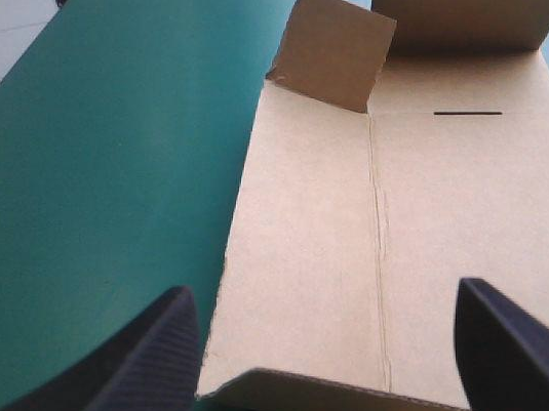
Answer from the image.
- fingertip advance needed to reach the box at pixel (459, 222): 22.1 centimeters
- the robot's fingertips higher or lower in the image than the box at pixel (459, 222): lower
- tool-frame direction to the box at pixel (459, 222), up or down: down
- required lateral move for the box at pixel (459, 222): right
